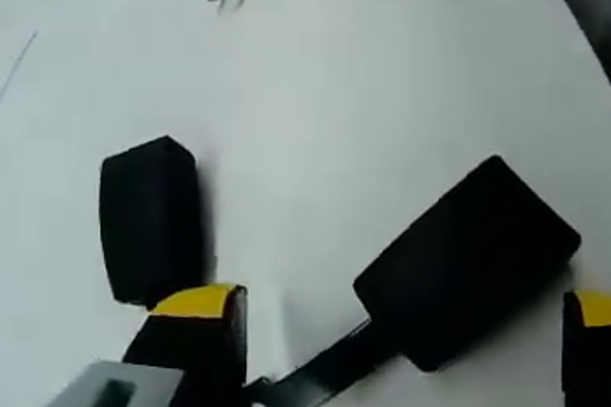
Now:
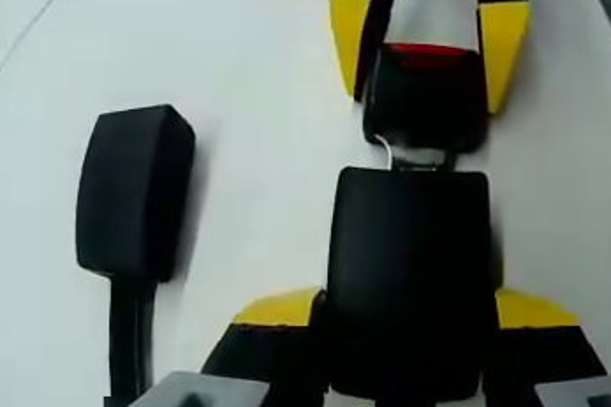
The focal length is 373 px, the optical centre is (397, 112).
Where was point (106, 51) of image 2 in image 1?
[88, 97]
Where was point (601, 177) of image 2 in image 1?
[565, 123]
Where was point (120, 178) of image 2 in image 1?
[137, 211]
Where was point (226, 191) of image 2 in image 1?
[233, 201]
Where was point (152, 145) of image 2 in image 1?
[160, 174]
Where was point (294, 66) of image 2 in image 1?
[270, 75]
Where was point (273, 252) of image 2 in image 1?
[289, 246]
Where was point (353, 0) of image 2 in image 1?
moved
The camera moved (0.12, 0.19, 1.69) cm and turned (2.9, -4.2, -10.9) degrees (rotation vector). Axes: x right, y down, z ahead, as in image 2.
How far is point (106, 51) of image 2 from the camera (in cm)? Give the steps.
Same point in image 1: (88, 97)
Lens distortion: too large to triangulate
Estimated depth ≈ 19.8 cm
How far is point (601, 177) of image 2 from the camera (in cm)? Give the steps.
Same point in image 1: (565, 123)
Lens distortion: too large to triangulate
Estimated depth ≈ 14.5 cm
